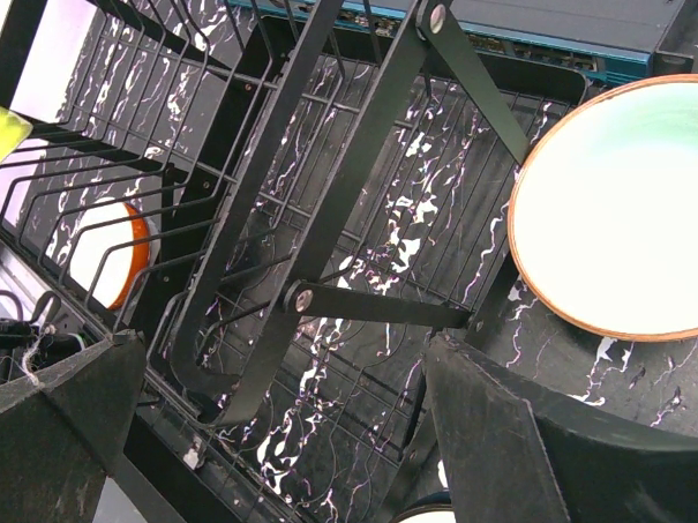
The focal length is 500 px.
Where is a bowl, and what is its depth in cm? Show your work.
Location: (651, 210)
Opposite edges: (651, 79), (651, 340)
Apparent span = 340 - 79 = 261 px
Actual span ≈ 11.5 cm
Distance = focal length × actual span / apparent span = 500 × 11.5 / 261 = 22.0 cm
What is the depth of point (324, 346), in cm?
42.9
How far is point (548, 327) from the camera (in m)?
0.34
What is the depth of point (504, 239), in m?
0.35
